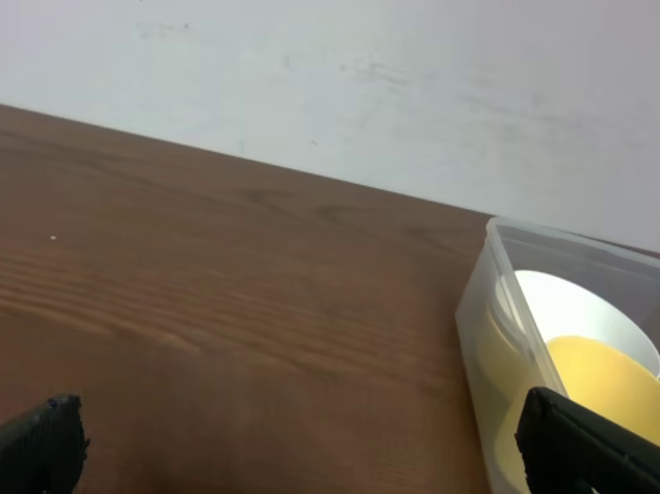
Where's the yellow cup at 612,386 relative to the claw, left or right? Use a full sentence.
Measured against the claw, the yellow cup at 612,386 lies right.
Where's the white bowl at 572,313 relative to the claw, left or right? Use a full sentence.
Measured against the claw, the white bowl at 572,313 lies right.
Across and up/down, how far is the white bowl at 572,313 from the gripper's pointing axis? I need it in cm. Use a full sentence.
To line the gripper up with the white bowl at 572,313 in its own frame, it should move 23.0 cm right and 13.6 cm down.
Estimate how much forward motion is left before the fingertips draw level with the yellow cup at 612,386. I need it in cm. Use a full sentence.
Measured along the approach axis, the fingertips are short of the yellow cup at 612,386 by 13.4 cm.
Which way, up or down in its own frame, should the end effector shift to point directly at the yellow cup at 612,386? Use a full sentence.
To aim directly at the yellow cup at 612,386, the end effector must shift, in its own frame, down.
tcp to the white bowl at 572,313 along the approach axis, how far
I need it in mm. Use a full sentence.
In the gripper's forward direction, the gap from the tips to the white bowl at 572,313 measures 243 mm.
